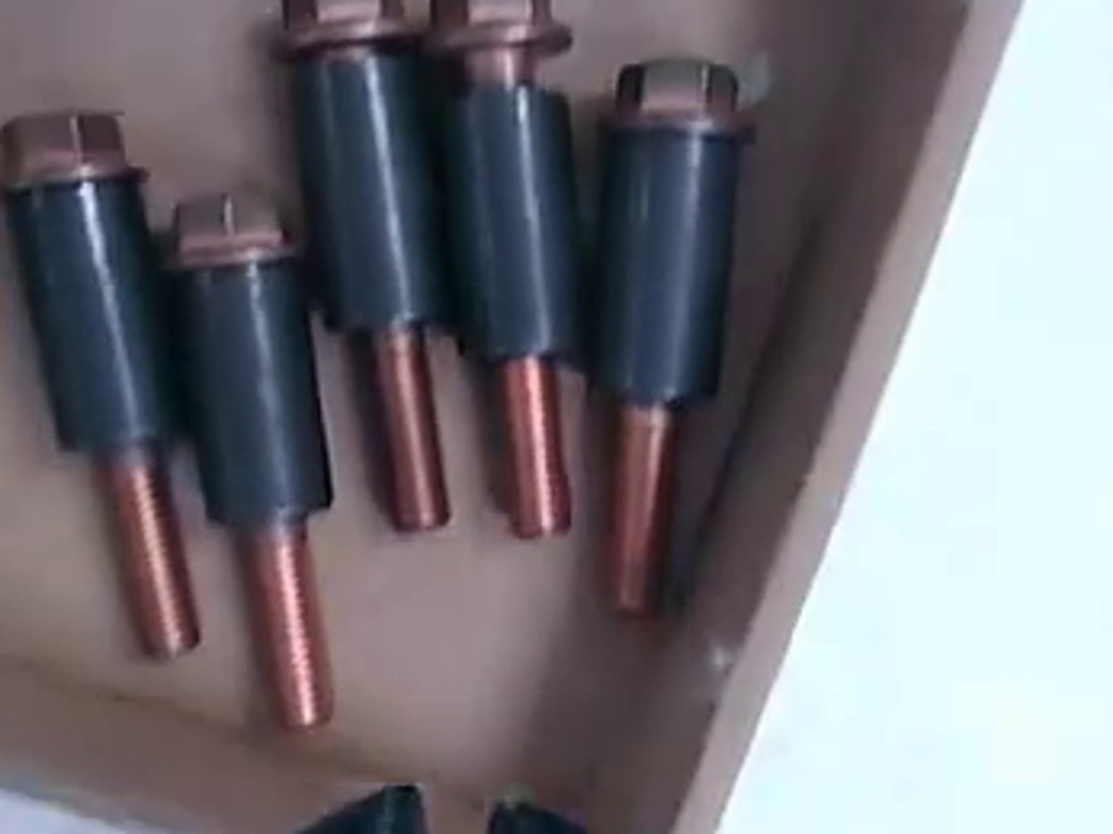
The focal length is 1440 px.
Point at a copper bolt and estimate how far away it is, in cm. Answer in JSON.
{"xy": [274, 556], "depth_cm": 20.6}
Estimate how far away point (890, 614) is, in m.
0.225
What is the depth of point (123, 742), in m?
0.204
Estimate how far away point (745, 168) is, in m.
0.201
